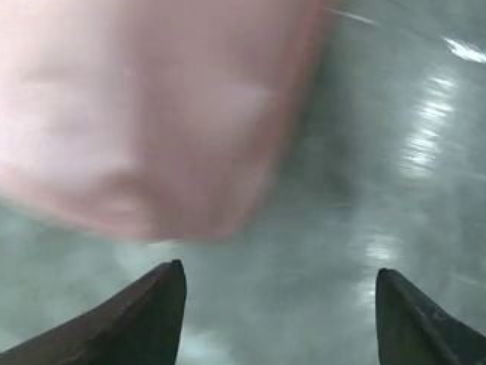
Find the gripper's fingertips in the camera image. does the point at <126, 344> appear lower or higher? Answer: Lower
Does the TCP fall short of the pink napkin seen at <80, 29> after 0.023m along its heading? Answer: Yes
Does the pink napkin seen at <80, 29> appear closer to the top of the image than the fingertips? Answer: Yes
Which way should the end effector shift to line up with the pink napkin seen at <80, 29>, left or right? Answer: Left
